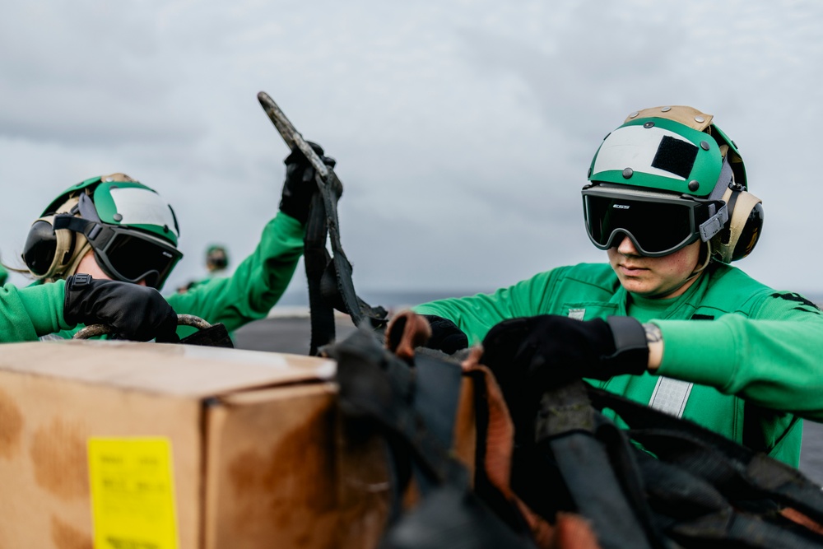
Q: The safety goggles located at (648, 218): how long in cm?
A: About 18.9 centimeters, I think.
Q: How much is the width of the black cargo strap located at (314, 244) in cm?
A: Probably around 5.0 centimeters.
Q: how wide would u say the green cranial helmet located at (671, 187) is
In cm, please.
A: That'd be about 24.2 centimeters.
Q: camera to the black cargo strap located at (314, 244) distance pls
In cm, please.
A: I'd estimate 121.6 centimeters.
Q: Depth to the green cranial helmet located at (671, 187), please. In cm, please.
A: Its depth is about 115.7 centimeters.
